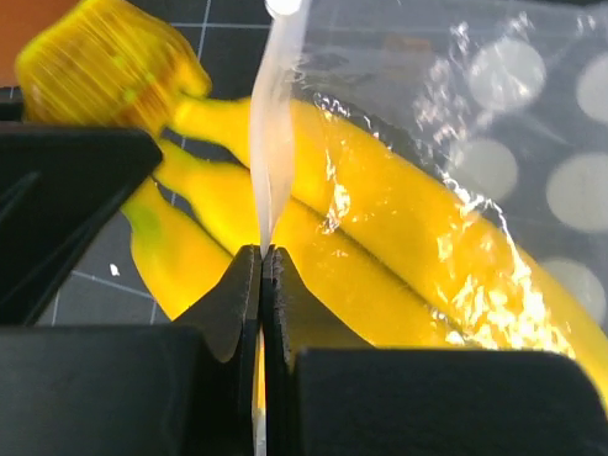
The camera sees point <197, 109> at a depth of 142mm.
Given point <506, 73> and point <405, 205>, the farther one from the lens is point <506, 73>.
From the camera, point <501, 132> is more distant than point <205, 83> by 135mm.
